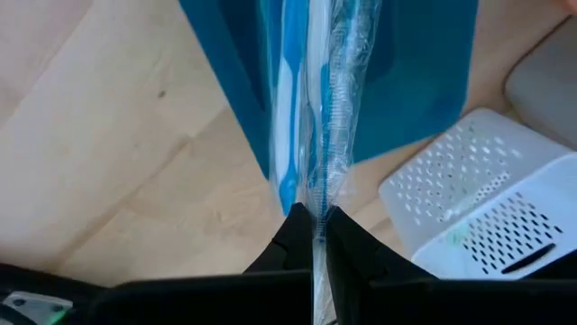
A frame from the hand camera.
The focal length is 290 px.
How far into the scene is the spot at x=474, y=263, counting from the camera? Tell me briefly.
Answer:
The spot at x=474, y=263 is at a depth of 33.5 cm.
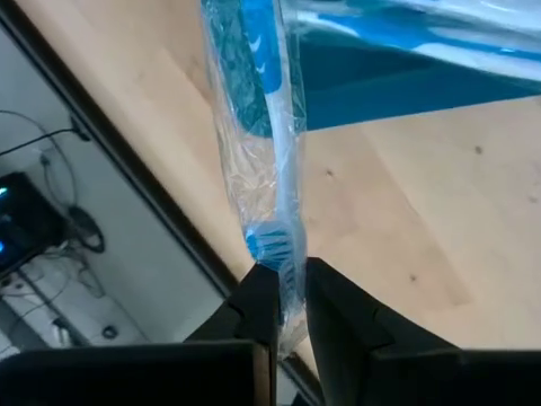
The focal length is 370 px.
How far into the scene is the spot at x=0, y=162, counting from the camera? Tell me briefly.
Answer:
The spot at x=0, y=162 is at a depth of 225.0 cm.
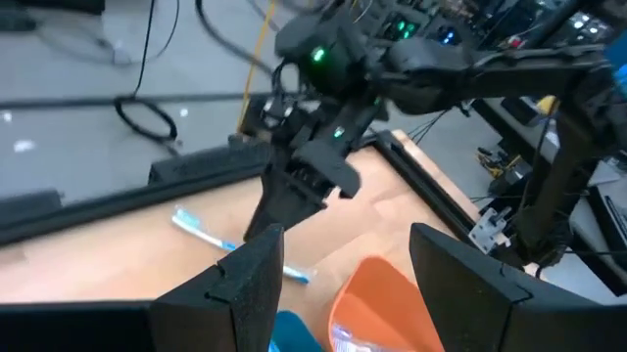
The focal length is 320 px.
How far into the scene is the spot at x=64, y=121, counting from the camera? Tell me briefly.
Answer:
The spot at x=64, y=121 is at a depth of 138.1 cm.
